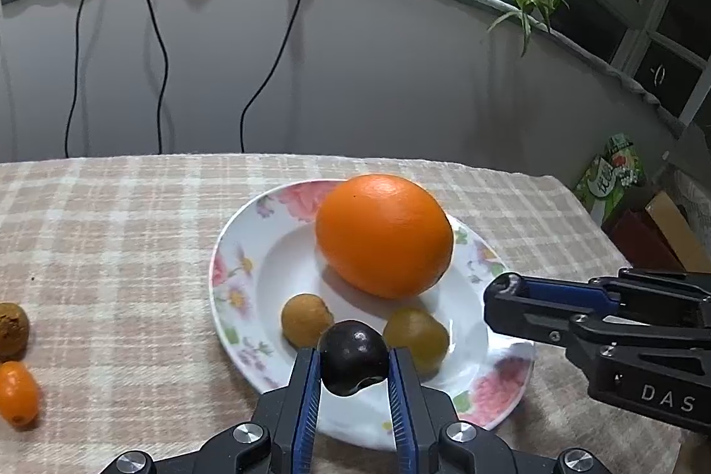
Query: Assuming the big orange at [384, 234] and the dark round fruit at [353, 357] were identical in real size, which would cover fewer pixels, the big orange at [384, 234] or the dark round fruit at [353, 357]? Return JSON.
Result: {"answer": "the big orange"}
Query: Suppose a robot must pull the checked cloth at [108, 232], not push it, so it lines up with the image centre. Which side of the checked cloth at [108, 232] should the gripper hold, left or right? Return JSON.
Result: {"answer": "right"}
Query: In a swap of the brown fruit at [305, 319] and the yellowish fruit at [416, 336], is the yellowish fruit at [416, 336]'s trip across the image toward the right or left? Return JSON.
Result: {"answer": "left"}
